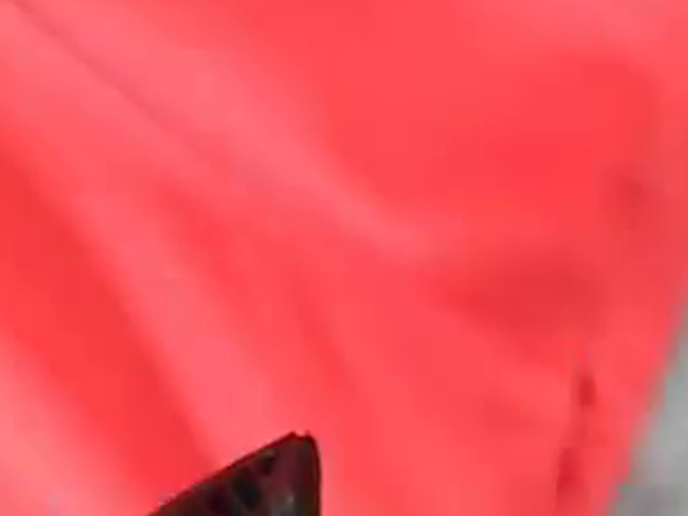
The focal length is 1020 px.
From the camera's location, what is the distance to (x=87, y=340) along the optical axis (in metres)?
0.186

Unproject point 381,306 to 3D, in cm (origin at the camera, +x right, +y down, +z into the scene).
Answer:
(0.7, 0.9, 18.2)

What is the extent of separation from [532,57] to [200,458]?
95 millimetres

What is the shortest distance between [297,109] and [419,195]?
2.5cm

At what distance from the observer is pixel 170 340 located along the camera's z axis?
186 millimetres

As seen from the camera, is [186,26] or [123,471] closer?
[186,26]

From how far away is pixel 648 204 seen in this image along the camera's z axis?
176 mm

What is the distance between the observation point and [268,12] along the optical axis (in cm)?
16.7

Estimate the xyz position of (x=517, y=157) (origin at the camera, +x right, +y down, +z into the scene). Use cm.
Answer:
(2.9, -1.7, 17.2)

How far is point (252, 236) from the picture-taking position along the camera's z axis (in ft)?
0.590

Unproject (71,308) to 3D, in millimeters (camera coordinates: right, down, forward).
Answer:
(-48, 9, 184)

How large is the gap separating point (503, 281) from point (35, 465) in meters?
0.095

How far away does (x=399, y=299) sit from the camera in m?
0.182

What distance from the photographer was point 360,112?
17.1cm

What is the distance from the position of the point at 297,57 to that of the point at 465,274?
0.047 metres

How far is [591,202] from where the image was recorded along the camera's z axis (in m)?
0.174

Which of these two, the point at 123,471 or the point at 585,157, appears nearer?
the point at 585,157

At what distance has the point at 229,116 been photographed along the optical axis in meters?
0.173

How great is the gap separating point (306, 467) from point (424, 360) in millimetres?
63

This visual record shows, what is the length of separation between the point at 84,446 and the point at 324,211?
65 millimetres
